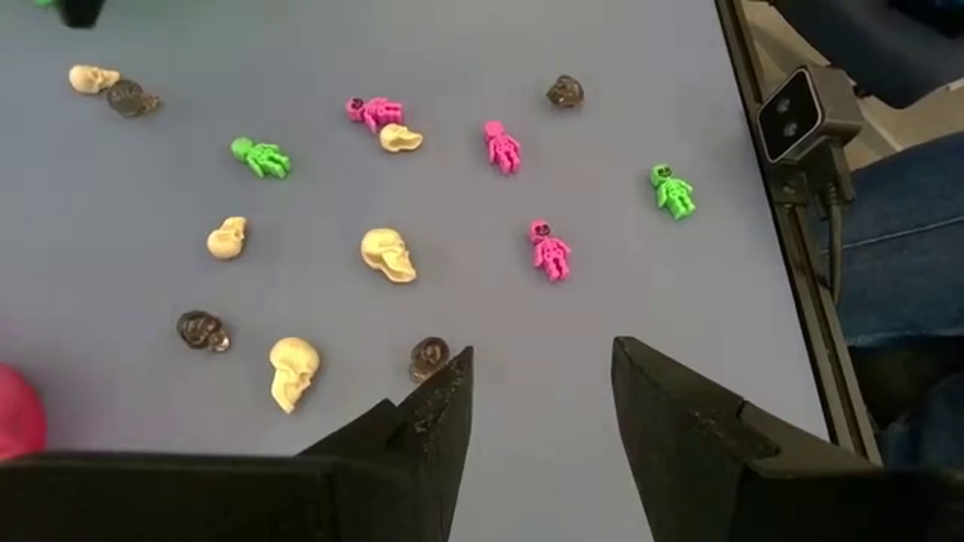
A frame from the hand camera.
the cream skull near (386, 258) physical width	22 millimeters.
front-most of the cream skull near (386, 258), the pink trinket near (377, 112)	The cream skull.
